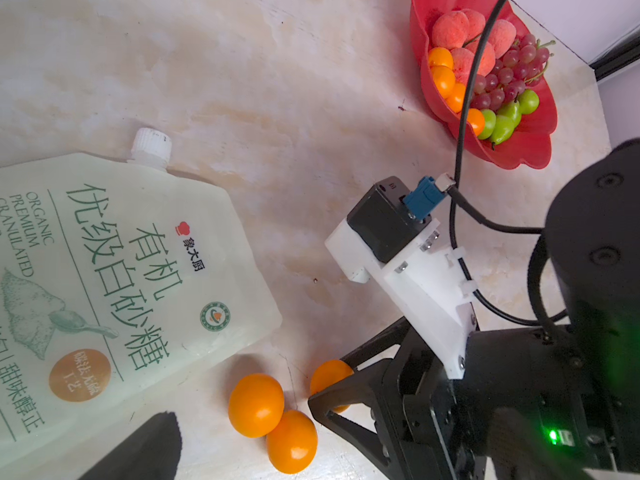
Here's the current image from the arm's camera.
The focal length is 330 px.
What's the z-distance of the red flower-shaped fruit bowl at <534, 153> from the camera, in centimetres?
I'd estimate 38.4 centimetres.
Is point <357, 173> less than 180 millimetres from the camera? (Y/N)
N
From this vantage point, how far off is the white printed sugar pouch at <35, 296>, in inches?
Roughly 6.7 inches from the viewpoint.
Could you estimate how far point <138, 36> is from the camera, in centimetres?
Depth: 23.1 centimetres.
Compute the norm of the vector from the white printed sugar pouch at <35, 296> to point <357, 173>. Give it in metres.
Roughly 0.236 metres in a straight line.
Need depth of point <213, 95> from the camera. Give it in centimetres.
Approximately 24.9 centimetres.
